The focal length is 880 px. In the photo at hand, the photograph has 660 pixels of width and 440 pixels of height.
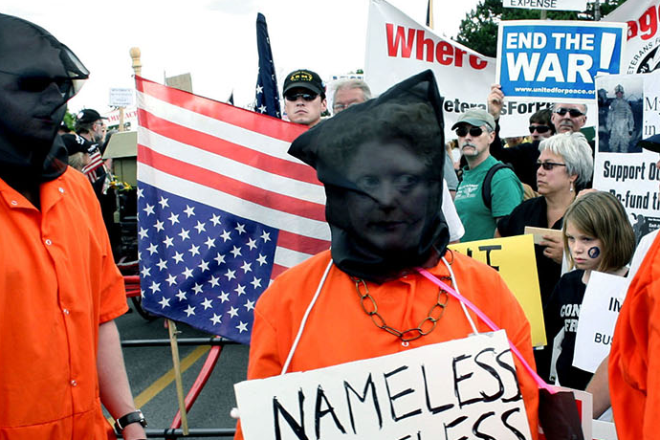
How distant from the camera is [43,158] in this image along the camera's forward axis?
2620mm

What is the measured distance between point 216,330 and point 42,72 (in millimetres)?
2400

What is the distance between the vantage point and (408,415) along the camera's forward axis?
203 centimetres

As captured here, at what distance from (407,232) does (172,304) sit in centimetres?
292

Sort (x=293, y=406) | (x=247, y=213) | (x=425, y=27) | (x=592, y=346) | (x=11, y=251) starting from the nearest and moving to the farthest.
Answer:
(x=293, y=406), (x=11, y=251), (x=592, y=346), (x=247, y=213), (x=425, y=27)

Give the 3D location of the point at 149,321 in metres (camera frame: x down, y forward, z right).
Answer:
(1.33, 11.56, -2.31)

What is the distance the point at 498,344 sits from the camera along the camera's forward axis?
81.8 inches

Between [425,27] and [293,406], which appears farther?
[425,27]

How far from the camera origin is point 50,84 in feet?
8.57

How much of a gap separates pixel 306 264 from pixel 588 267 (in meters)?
2.27

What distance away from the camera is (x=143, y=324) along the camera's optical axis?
11453 millimetres

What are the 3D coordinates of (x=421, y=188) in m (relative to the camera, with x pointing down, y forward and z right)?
(-0.07, 2.16, 0.22)

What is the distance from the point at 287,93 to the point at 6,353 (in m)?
4.72

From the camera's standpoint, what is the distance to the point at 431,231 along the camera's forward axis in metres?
2.17

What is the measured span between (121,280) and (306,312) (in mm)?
1096

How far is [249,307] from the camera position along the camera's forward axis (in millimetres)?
4758

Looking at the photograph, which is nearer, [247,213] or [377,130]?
[377,130]

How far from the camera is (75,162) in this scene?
38.3ft

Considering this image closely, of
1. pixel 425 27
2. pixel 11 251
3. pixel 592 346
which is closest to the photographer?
pixel 11 251

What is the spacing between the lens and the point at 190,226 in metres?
4.77

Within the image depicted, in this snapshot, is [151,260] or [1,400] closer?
[1,400]

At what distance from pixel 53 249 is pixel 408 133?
106 cm

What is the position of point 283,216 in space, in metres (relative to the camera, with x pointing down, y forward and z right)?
(-0.01, 4.69, -0.24)
